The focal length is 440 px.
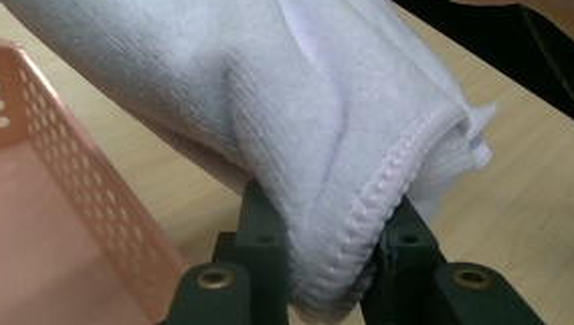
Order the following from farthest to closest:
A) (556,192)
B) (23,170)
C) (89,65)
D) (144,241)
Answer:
1. (556,192)
2. (23,170)
3. (144,241)
4. (89,65)

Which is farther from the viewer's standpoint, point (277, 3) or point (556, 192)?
point (556, 192)

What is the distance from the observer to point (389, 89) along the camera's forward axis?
9.7cm

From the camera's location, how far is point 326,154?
9.1 cm

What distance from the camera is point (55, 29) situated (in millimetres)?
110

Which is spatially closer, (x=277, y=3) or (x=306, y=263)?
(x=306, y=263)

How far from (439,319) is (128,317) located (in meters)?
0.243

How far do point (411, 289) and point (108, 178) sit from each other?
0.206 metres

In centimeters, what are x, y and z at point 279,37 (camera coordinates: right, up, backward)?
(-0.2, 2.8, -9.8)

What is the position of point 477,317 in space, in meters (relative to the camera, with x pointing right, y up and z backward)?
(0.027, -0.022, -0.061)

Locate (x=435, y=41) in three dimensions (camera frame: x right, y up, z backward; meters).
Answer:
(0.222, 0.181, -0.668)

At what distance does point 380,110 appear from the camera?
0.309 feet

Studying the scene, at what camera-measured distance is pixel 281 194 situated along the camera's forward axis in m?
0.090

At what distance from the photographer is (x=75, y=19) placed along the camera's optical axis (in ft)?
0.323

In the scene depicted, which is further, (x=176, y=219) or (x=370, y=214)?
(x=176, y=219)

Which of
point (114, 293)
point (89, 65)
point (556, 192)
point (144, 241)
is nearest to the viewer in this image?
point (89, 65)

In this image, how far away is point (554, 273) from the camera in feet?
1.283

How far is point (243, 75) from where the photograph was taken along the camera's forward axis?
0.093 metres

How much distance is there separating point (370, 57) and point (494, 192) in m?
0.402

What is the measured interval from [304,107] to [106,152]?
11.85 inches

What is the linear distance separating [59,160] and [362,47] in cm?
26.0

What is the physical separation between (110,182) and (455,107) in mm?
199

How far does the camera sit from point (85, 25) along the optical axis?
0.322 ft
